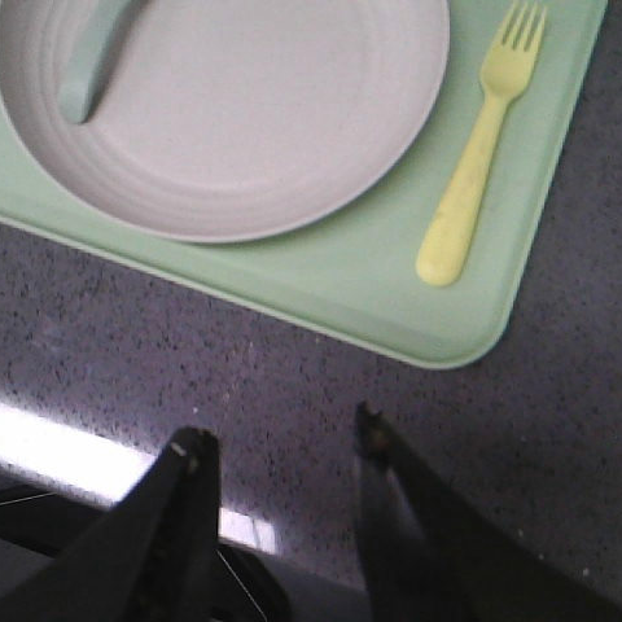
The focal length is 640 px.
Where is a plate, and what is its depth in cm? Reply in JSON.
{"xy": [246, 117], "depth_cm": 33.6}
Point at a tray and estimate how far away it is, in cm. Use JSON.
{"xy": [336, 277], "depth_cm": 31.9}
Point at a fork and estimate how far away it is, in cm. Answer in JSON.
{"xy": [509, 61], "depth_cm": 33.4}
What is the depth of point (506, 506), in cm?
29.6
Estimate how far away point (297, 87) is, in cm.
33.8
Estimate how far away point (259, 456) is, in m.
0.30
